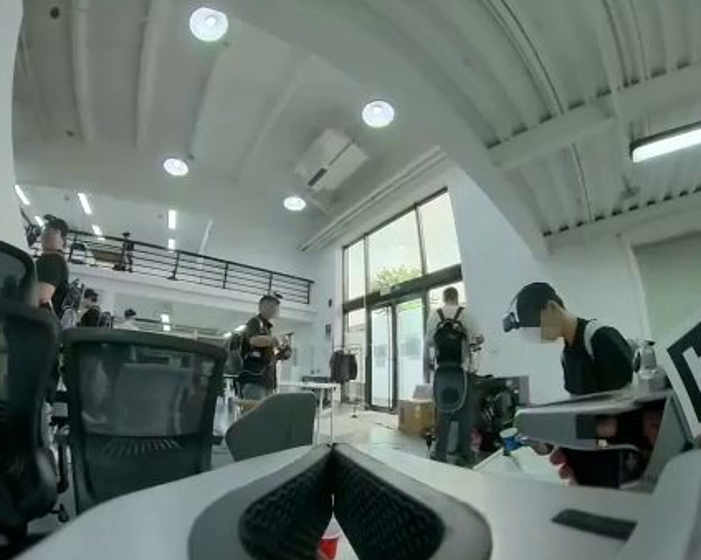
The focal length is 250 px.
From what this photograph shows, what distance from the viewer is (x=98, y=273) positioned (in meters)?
3.547

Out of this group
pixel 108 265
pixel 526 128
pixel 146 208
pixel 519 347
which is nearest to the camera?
pixel 526 128

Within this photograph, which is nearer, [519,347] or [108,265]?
[519,347]

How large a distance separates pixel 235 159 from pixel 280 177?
105.6cm

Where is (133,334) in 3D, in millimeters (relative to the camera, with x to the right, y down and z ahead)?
(-559, 121, 500)

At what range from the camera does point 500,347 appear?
329.9 centimetres

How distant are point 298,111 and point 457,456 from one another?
551.9 cm

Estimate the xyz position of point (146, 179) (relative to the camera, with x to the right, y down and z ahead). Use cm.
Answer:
(-416.1, -230.5, 424.2)

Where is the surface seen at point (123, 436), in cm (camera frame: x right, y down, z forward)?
(-67.0, 43.9, 47.1)

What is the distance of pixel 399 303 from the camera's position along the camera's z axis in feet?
17.097

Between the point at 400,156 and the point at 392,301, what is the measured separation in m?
2.957

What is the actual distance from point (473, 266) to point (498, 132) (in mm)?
2431

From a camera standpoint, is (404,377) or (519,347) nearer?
(519,347)

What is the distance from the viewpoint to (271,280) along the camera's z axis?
614.5 cm

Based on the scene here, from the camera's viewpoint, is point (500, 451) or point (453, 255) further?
point (453, 255)

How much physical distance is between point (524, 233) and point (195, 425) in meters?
3.478

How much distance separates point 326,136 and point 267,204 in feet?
8.260

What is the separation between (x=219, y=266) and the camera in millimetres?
5339

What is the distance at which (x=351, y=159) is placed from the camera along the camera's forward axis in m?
4.927

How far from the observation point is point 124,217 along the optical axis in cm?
412.0

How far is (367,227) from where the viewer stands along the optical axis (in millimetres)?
6290

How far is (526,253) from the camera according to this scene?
3.325 meters

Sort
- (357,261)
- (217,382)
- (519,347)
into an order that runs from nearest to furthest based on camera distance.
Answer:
1. (217,382)
2. (519,347)
3. (357,261)
